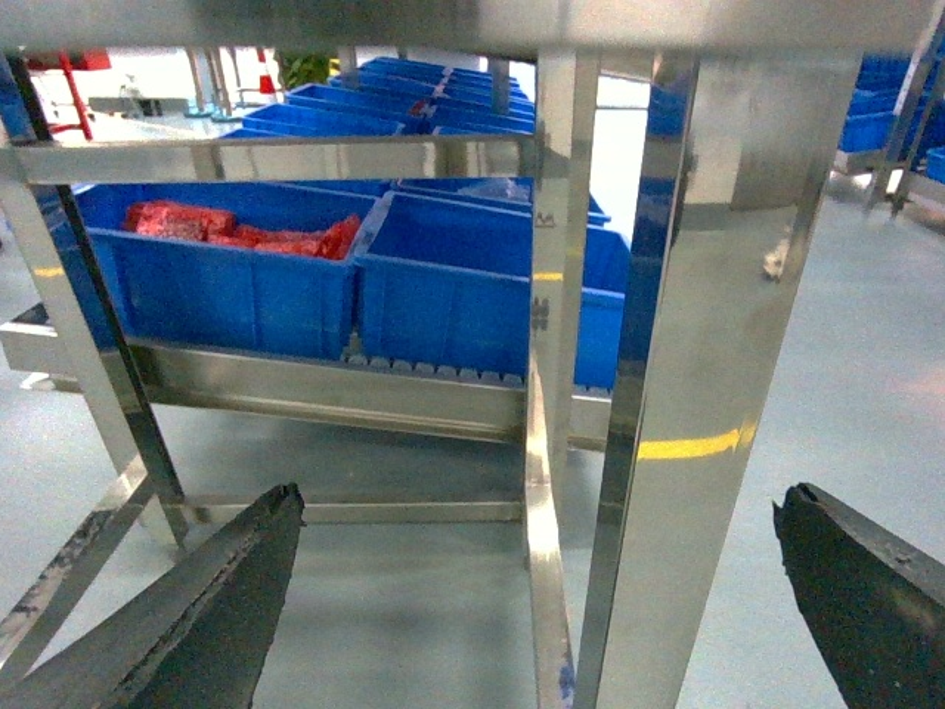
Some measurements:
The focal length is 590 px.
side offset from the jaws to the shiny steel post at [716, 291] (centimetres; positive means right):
+5.3
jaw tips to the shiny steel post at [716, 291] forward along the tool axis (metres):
0.073
